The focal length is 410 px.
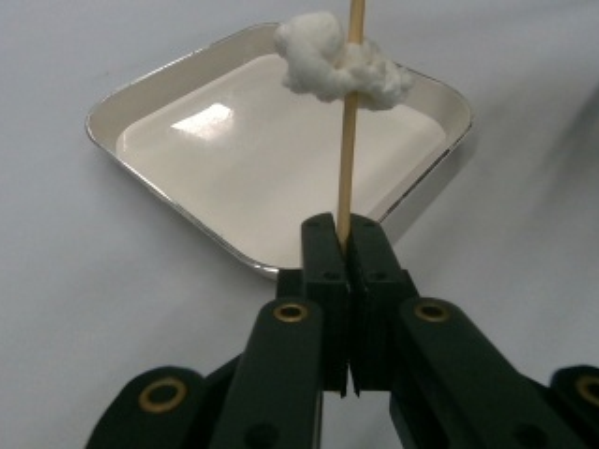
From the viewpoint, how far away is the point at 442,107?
0.22m

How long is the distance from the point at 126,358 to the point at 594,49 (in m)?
0.35

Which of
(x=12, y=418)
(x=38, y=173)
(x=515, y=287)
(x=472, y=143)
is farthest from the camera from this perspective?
(x=472, y=143)

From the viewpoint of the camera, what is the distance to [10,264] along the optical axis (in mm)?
161

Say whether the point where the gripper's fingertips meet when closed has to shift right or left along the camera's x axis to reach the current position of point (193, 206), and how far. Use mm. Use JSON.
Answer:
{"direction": "left", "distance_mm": 56}

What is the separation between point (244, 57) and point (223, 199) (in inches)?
4.63

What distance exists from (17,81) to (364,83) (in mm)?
242

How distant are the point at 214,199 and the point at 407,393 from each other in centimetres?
13.3

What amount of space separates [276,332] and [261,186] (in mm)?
130

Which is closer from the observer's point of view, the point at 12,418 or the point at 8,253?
the point at 12,418

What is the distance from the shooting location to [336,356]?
0.08m

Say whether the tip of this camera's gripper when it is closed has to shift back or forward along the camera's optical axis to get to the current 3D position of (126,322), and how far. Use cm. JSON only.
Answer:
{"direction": "forward", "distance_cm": 3.3}

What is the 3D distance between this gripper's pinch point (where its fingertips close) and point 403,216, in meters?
0.08

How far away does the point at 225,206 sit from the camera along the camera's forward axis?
0.594 ft

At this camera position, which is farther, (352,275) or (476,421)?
(352,275)

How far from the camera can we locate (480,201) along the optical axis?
18.9cm

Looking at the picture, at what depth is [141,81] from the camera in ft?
0.70

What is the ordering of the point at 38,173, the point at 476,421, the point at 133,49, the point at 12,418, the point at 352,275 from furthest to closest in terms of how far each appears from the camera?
1. the point at 133,49
2. the point at 38,173
3. the point at 12,418
4. the point at 352,275
5. the point at 476,421

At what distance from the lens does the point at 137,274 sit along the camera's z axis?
0.524ft

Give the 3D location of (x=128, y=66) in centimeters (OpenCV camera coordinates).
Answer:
(-10.9, -10.1, 25.6)

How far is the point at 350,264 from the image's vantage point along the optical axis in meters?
0.09

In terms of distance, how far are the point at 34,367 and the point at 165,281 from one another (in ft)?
0.17

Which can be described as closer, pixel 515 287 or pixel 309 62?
pixel 309 62

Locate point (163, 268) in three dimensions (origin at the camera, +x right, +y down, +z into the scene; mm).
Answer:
(-54, 18, 162)

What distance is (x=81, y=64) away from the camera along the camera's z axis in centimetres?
25.7

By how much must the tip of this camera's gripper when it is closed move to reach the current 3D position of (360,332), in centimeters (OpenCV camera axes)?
(0.3, 1.3, -3.5)

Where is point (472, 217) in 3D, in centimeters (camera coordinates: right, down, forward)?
(7.8, -0.3, 18.3)
